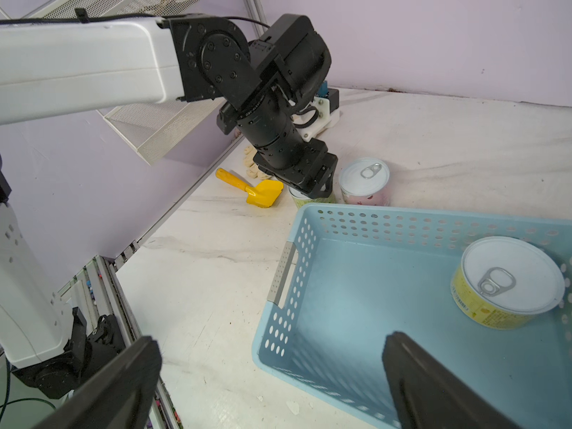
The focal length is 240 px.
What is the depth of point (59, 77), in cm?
17.9
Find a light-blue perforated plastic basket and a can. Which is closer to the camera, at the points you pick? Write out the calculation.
Light-blue perforated plastic basket: at (371, 271), depth ≈ 34.9 cm
Can: at (507, 280), depth ≈ 23.8 cm
Compare the depths: 23.8 < 34.9
Closer to the camera: can
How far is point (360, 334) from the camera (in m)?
0.311
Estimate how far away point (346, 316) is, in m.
0.329
